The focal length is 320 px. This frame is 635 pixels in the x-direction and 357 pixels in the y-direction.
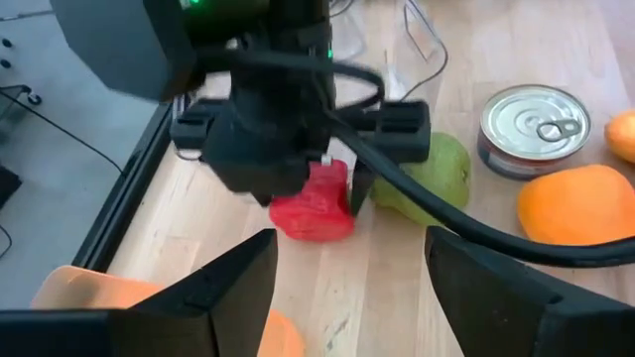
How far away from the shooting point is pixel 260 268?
0.282 ft

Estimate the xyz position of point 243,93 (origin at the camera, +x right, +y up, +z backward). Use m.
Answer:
(-0.040, 0.046, -0.167)

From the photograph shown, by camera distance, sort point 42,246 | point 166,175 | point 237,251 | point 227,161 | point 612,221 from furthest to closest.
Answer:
1. point 42,246
2. point 166,175
3. point 612,221
4. point 227,161
5. point 237,251

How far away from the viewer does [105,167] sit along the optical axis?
1.674 metres

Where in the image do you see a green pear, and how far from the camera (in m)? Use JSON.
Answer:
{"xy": [428, 178], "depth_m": 0.263}

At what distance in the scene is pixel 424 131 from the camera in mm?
195

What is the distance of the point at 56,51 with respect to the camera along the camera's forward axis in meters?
2.494

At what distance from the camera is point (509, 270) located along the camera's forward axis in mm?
71

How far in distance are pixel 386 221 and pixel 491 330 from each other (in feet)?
0.800

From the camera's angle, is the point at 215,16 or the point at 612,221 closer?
the point at 215,16

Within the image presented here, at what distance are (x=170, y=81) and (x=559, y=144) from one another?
11.80 inches

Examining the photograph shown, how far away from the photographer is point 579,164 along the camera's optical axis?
0.294m

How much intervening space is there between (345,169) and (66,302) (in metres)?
0.295

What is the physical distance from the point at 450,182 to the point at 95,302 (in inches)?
13.72

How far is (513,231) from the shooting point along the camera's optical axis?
28.0cm

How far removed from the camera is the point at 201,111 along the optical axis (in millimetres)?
234

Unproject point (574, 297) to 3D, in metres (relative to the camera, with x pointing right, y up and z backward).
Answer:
(0.047, -0.022, -0.059)

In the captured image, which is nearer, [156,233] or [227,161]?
[227,161]
